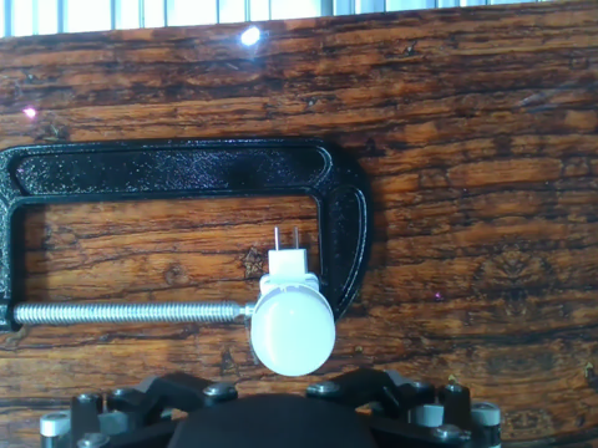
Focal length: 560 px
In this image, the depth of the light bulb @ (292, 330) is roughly 12.5 inches.
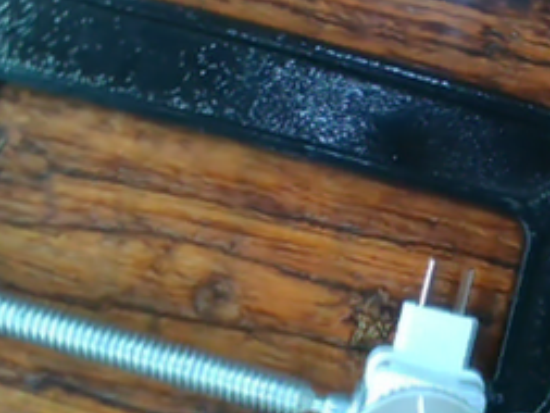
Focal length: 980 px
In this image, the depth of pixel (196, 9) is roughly 14.7 inches.
